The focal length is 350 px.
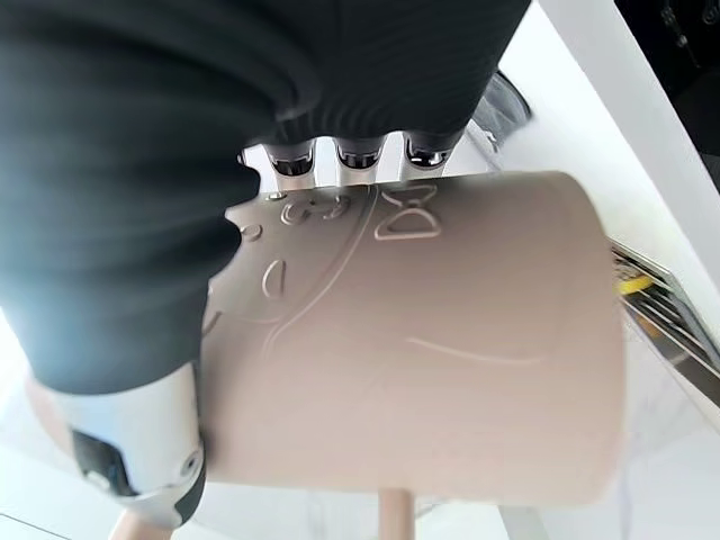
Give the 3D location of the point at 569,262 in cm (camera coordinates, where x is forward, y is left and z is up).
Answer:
(7.8, -5.0, 0.6)

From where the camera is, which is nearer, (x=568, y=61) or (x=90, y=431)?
(x=90, y=431)

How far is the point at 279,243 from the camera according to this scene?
9.8 cm

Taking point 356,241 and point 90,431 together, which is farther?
point 356,241

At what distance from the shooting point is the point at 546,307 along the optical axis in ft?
0.245

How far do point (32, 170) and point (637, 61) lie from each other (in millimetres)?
407

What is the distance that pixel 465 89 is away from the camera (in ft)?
0.248

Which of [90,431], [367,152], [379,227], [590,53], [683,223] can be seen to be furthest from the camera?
[683,223]

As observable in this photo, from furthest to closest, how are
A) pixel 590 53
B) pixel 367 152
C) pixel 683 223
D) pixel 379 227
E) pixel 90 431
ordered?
1. pixel 683 223
2. pixel 590 53
3. pixel 367 152
4. pixel 379 227
5. pixel 90 431

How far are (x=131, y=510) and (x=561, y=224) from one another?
0.115m

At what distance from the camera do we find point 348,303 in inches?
3.25

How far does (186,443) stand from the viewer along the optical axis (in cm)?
7.8

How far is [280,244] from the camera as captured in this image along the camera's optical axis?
0.098 meters

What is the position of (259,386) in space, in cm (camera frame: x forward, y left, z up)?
(8.1, 1.9, -2.2)

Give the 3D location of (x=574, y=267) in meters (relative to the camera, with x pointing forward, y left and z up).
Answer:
(0.077, -0.050, 0.005)

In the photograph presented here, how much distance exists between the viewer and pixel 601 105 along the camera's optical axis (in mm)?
317

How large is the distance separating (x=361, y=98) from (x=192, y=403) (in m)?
0.073

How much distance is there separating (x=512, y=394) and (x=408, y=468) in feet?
0.097

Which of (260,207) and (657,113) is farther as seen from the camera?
(657,113)

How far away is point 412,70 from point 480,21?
0.013 meters

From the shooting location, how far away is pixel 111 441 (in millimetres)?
64

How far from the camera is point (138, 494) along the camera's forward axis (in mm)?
72
